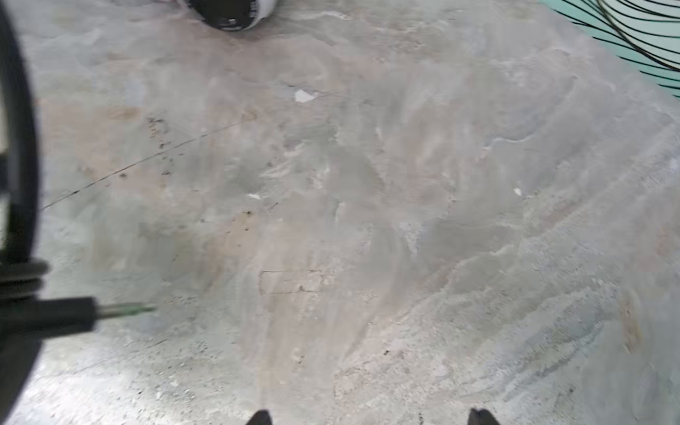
Q: Depth of pixel <449, 132> from the viewer?
A: around 378 millimetres
Q: Depth of pixel <518, 149> from the viewer?
A: around 381 millimetres
Q: Depth of pixel <280, 374> from the viewer?
A: around 293 millimetres
Q: Depth of pixel <464, 218> from the viewer?
A: around 350 millimetres
Q: Depth of pixel <389, 35> from the viewer?
A: around 409 millimetres
Q: Depth of pixel <640, 339> from the viewer?
A: around 328 millimetres
Q: How far back from the lens is pixel <623, 11>?
A: around 419 millimetres
